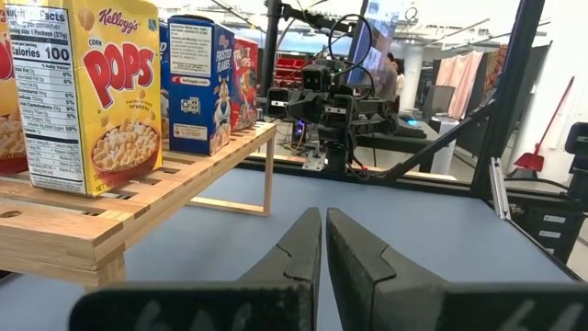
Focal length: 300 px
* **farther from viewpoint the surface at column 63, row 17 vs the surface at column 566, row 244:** surface at column 566, row 244
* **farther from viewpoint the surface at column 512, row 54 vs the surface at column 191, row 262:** surface at column 512, row 54
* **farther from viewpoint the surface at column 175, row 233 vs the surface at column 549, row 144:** surface at column 549, row 144
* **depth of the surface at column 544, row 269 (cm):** 44.2
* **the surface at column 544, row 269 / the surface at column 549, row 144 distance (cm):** 409.4
